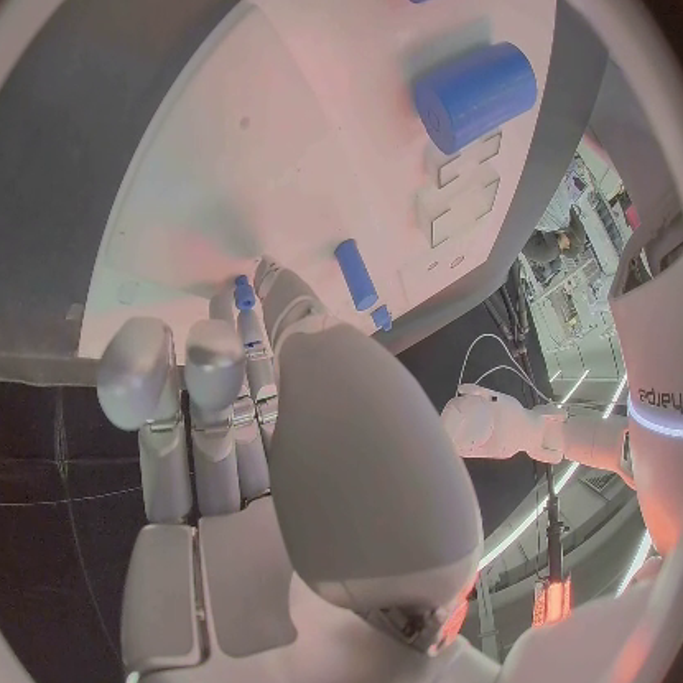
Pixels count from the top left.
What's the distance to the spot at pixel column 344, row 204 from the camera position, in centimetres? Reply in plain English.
The distance from the camera to the spot at pixel column 344, row 204 is 13.7 cm.
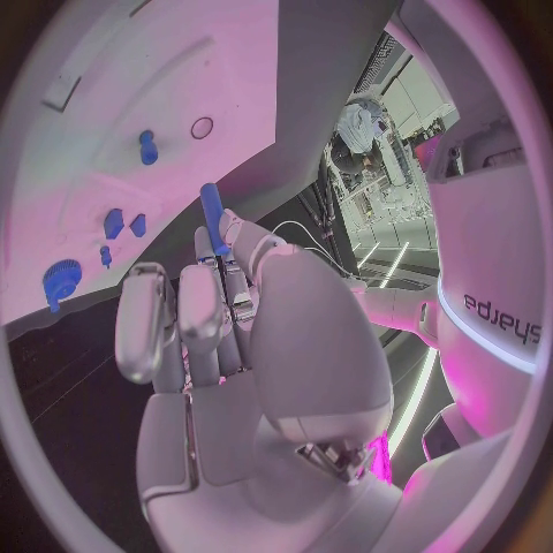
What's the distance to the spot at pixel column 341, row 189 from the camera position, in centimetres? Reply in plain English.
The distance from the camera to the spot at pixel column 341, row 189 is 297.0 cm.
